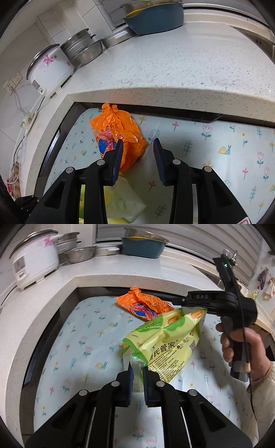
Distance (the speckled white counter seen at (172, 65), pixel (81, 54)) (cm):
45.9
the speckled white counter seen at (172, 65) camera range (cm):
14.3
pixel (162, 62) depth value (cm):
15.7
point-to-point distance pixel (169, 199)–pixel (162, 62) (cm):
20.2
pixel (169, 199) depth from viewpoint (cm):
10.2
pixel (99, 153) camera range (cm):
19.3
deeper of pixel (167, 88) and pixel (92, 185):
pixel (167, 88)
line length pixel (99, 153) to pixel (167, 88) (cm):
17.1
